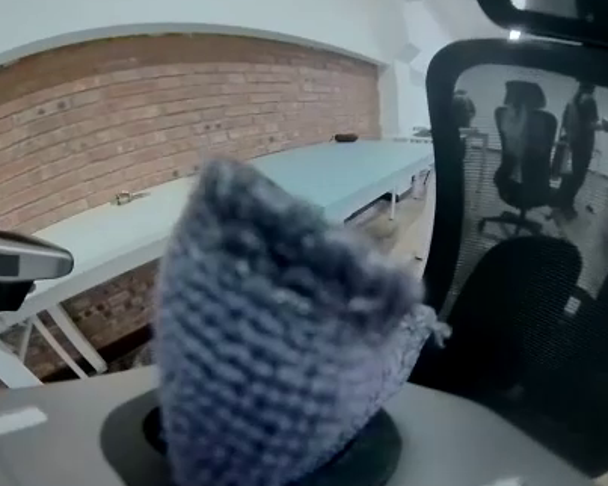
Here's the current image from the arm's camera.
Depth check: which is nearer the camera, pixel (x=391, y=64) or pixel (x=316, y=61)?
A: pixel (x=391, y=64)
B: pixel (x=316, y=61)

B: pixel (x=316, y=61)

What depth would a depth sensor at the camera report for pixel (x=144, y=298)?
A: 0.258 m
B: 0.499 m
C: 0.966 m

C: 0.966 m

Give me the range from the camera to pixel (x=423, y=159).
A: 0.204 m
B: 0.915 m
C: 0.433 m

B: 0.915 m

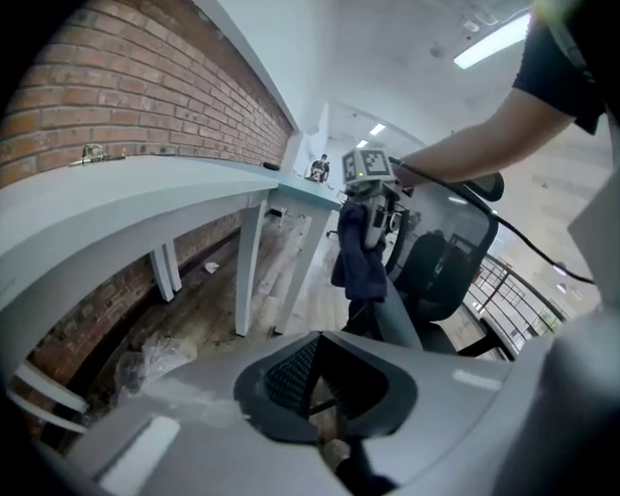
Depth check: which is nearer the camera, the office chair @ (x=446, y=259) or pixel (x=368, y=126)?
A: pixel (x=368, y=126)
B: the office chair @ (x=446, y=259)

B: the office chair @ (x=446, y=259)

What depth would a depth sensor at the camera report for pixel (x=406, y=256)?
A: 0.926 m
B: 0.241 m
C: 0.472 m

C: 0.472 m

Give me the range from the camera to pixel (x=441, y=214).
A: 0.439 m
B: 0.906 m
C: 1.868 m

A: 0.439 m

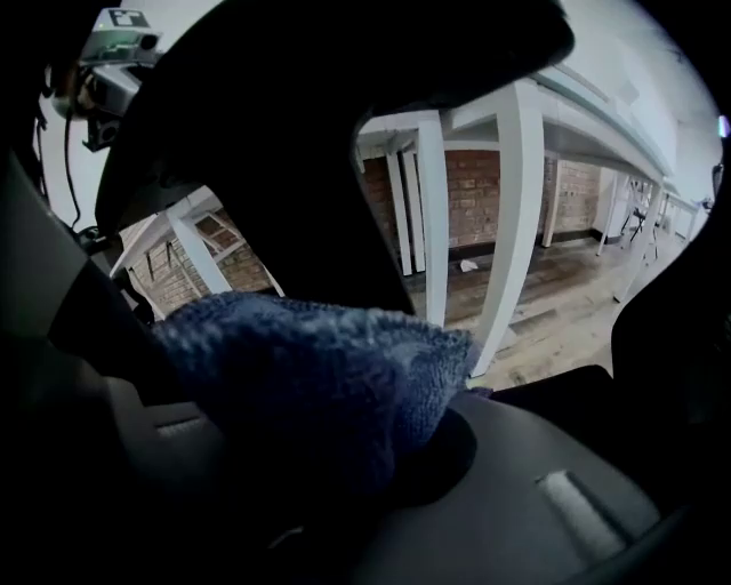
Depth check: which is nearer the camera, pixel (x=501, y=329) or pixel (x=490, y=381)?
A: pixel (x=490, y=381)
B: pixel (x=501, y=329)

B: pixel (x=501, y=329)

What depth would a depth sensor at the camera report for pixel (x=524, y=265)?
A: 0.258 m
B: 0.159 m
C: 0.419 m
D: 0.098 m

A: 0.258 m

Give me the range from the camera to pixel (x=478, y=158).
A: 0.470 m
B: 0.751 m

B: 0.751 m

